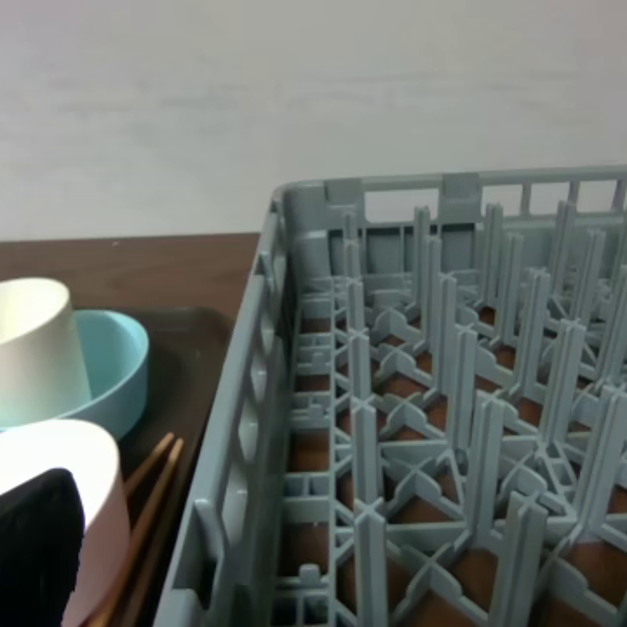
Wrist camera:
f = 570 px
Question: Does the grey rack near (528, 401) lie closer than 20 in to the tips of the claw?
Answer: yes

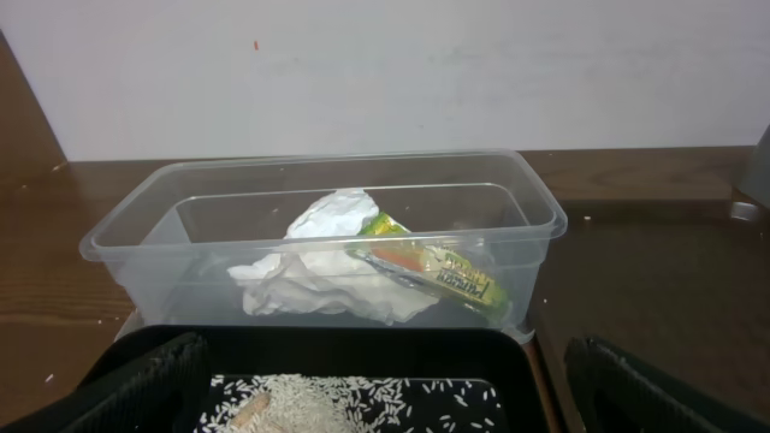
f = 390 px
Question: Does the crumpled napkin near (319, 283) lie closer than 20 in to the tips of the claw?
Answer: yes

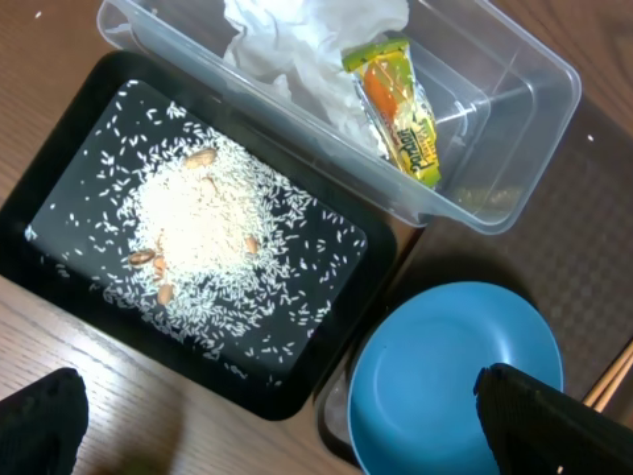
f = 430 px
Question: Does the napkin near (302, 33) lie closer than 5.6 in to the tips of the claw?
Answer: no

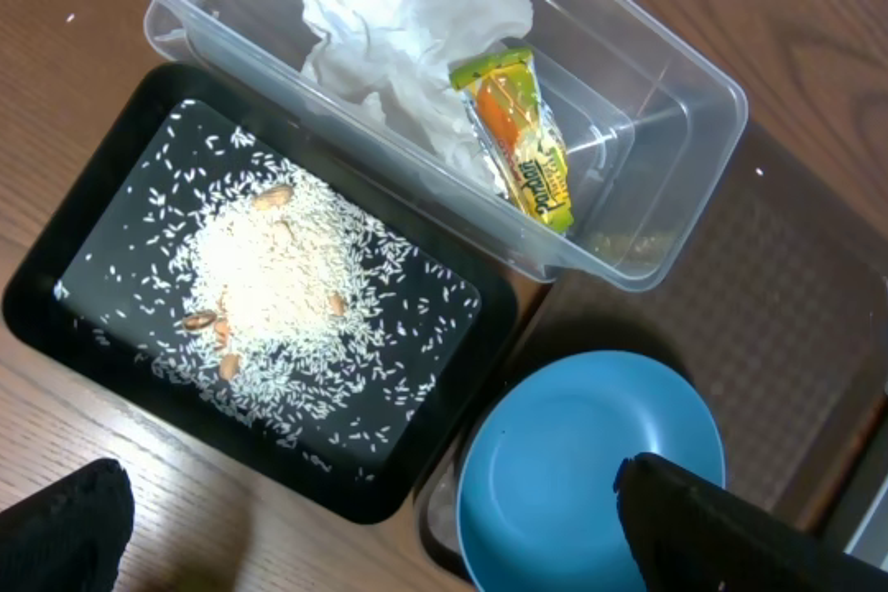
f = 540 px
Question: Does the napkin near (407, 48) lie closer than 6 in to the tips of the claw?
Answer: no

